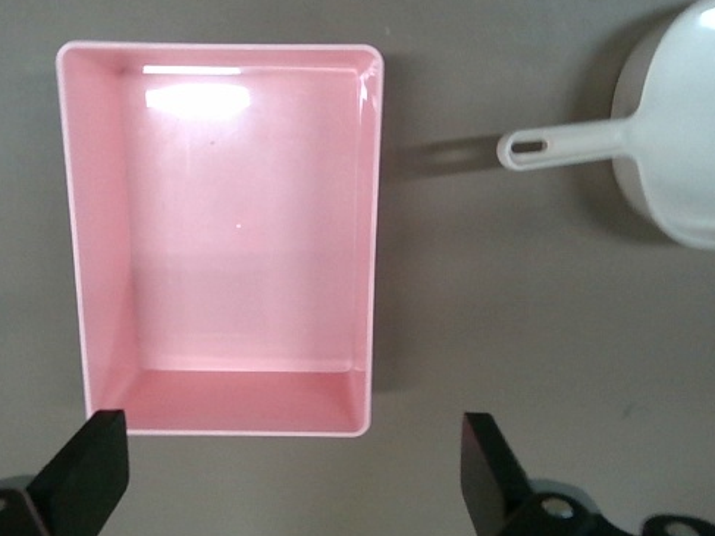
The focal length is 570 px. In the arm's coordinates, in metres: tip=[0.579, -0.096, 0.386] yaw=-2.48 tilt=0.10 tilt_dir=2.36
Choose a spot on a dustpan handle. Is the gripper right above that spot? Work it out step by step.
Dustpan handle: pixel (565, 144)
Going straight down, the gripper lands at: (314, 222)
Gap right in the image: about 0.206 m
Gap up in the image: about 0.074 m
Image right, in the arm's axes = (cos(yaw), sin(yaw)) = (cos(-2.48), sin(-2.48)) = (-0.789, -0.614)
Image up, in the arm's axes = (-sin(yaw), cos(yaw)) = (0.614, -0.789)
Move = gap right * image right + gap up * image up = 0.206 * (-0.789, -0.614) + 0.074 * (0.614, -0.789) = (-0.117, -0.185) m
Goal = tip + move = (0.579, -0.096) + (-0.117, -0.185) = (0.462, -0.281) m
Length of the move = sqrt((-0.117)^2 + (-0.185)^2) = 0.219 m
Lined up (within 0.02 m)? 0.219 >= 0.02, so no
